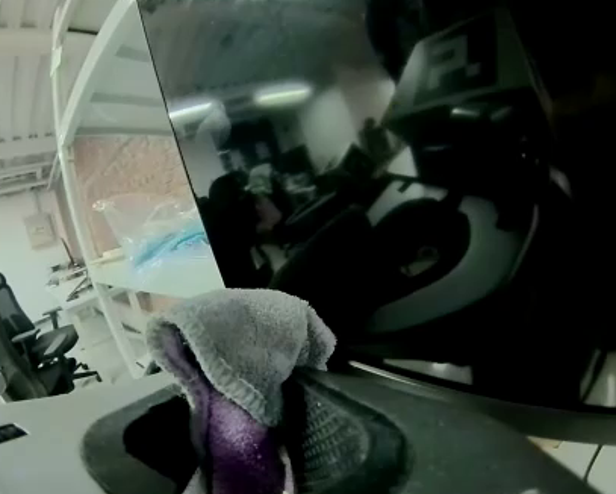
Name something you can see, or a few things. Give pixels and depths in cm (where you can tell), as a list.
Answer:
- screen [365, 91]
- cloth [244, 334]: 7.6 cm

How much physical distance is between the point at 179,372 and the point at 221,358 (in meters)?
0.016

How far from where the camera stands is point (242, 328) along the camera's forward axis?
0.076 m

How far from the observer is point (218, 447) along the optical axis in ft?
0.203

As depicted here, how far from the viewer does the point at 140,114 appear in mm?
514

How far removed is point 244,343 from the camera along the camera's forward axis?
7.4cm

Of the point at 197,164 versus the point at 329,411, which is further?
the point at 197,164

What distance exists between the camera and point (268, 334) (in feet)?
0.265

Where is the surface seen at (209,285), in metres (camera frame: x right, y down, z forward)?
(-0.094, 0.038, 0.206)

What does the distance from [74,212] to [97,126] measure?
27.3 centimetres

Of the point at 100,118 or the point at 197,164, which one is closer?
the point at 197,164

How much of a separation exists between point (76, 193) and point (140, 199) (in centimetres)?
42.9

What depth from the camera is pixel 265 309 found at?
0.083 meters

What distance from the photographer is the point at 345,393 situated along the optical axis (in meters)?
0.068

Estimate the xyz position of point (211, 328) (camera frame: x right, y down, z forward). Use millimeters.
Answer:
(-31, 27, 68)

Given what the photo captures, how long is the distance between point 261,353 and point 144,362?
767 mm

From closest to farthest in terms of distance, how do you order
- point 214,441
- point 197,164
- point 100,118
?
point 214,441, point 197,164, point 100,118

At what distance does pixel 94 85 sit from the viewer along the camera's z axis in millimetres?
286
